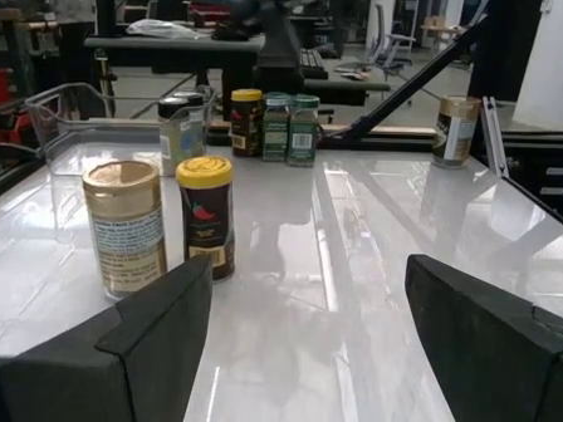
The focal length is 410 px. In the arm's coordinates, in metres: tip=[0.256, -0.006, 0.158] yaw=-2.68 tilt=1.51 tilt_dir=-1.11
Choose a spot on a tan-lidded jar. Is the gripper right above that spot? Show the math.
Tan-lidded jar: pixel (123, 227)
Spot straight below the gripper: below the picture
Offset right in the picture: about -0.124 m
Offset up in the picture: about 0.184 m
Picture right, in the arm's axes = (cos(yaw), sin(yaw)) = (cos(-2.68), sin(-2.68)) = (-0.895, -0.445)
Picture up, in the arm's axes = (-sin(yaw), cos(yaw)) = (0.445, -0.895)
Move = offset right * picture right + offset up * picture up = -0.124 * (-0.895, -0.445) + 0.184 * (0.445, -0.895) = (0.193, -0.109) m
Target = tip + move = (0.256, -0.006) + (0.193, -0.109) = (0.449, -0.115) m
Distance to move = sqrt(0.193^2 + (-0.109)^2) = 0.222 m
Lined up (within 0.02 m)? 0.222 >= 0.02, so no
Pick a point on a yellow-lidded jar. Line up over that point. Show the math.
Yellow-lidded jar: pixel (205, 215)
Spot straight below the gripper: below the picture
Offset right in the picture: about -0.067 m
Offset up in the picture: about 0.221 m
Picture right, in the arm's axes = (cos(yaw), sin(yaw)) = (cos(-2.68), sin(-2.68)) = (-0.895, -0.445)
Picture up, in the arm's axes = (-sin(yaw), cos(yaw)) = (0.445, -0.895)
Move = offset right * picture right + offset up * picture up = -0.067 * (-0.895, -0.445) + 0.221 * (0.445, -0.895) = (0.158, -0.168) m
Target = tip + move = (0.256, -0.006) + (0.158, -0.168) = (0.414, -0.174) m
Distance to move = sqrt(0.158^2 + (-0.168)^2) = 0.231 m
Lined up before moving (within 0.02 m)? 0.231 >= 0.02, so no
